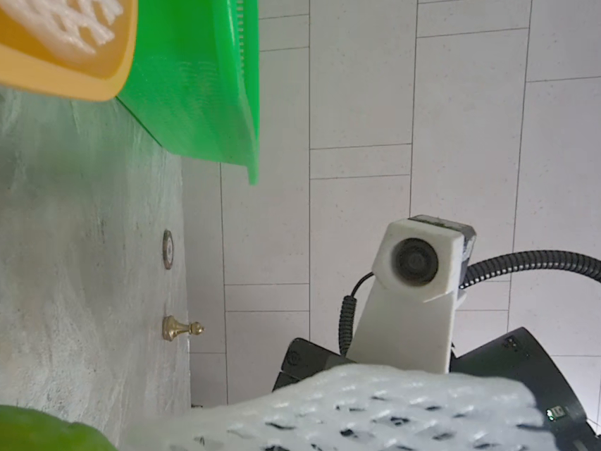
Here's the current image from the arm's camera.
the point at (160, 308) distance from viewpoint: 44.3 cm
depth reading for the point at (528, 306): 69.5 cm
d(the point at (160, 308), the point at (370, 138)): 35.4 cm
the point at (540, 139) camera depth: 66.7 cm
extra camera distance the point at (420, 144) compared to the point at (408, 289): 38.8 cm
